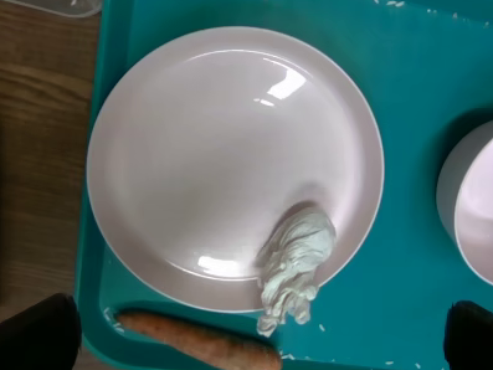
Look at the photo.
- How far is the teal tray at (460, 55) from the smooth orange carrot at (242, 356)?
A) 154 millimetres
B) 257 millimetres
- B
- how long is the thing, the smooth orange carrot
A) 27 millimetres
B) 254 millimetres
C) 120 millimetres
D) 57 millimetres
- C
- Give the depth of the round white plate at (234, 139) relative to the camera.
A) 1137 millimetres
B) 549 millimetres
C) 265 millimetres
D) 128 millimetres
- C
